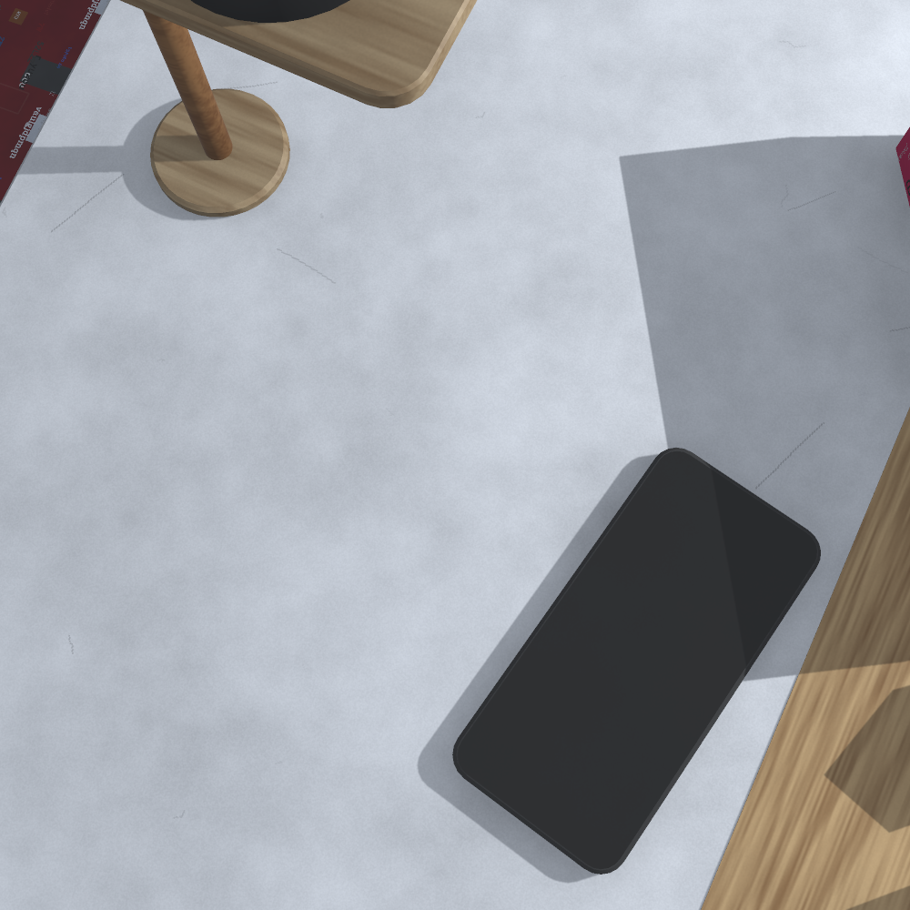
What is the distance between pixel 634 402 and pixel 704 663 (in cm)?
11.2

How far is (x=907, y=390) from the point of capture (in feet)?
1.624

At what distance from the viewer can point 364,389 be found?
0.500m

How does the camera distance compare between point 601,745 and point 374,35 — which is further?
point 601,745

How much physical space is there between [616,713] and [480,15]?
321 millimetres

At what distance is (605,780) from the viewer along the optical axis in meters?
0.448

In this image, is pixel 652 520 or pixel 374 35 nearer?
pixel 374 35

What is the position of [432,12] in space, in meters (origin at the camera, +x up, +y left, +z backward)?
(0.122, 0.006, -0.325)

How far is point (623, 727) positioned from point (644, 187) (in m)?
0.235

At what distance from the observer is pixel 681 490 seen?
47.7 cm

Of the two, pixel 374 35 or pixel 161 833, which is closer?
pixel 374 35

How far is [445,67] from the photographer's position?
1.771ft

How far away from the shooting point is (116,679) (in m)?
0.470

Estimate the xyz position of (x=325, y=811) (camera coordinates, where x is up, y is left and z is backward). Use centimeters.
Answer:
(-13.8, 5.0, -45.5)

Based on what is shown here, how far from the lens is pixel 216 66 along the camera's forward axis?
54.2 centimetres

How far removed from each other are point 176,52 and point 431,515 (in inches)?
8.06

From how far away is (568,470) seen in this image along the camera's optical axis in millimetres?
489
